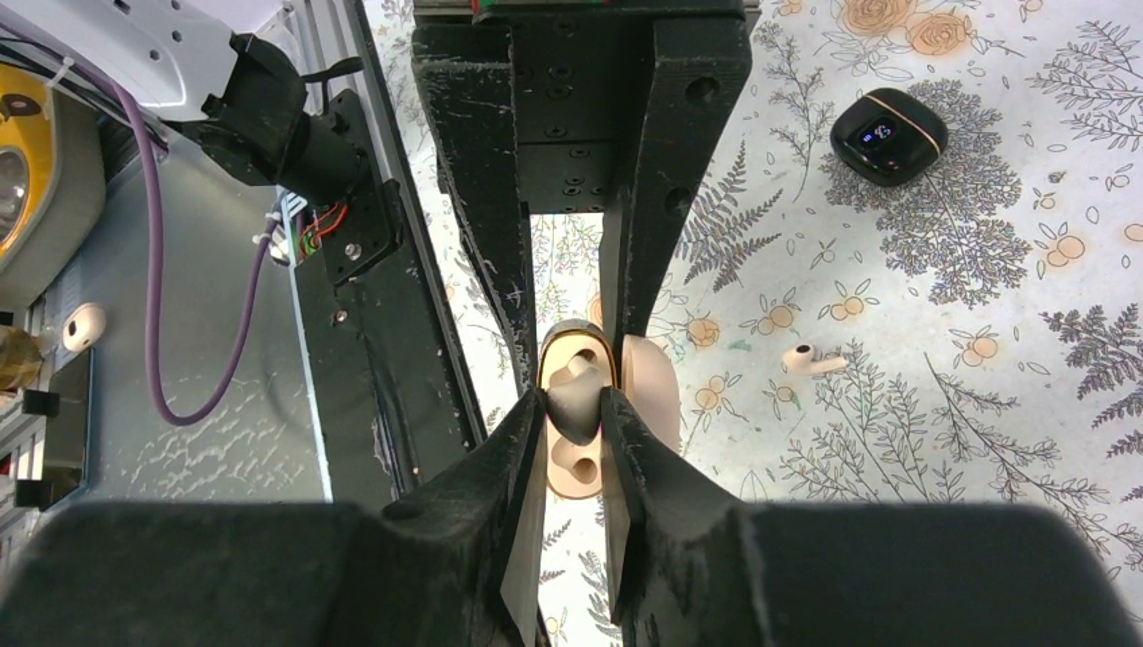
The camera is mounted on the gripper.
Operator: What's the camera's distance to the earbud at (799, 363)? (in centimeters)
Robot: 30.0
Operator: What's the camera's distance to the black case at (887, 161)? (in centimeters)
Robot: 29.9
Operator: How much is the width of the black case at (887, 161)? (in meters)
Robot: 0.051
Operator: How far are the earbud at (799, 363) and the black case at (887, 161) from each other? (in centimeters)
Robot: 11.4
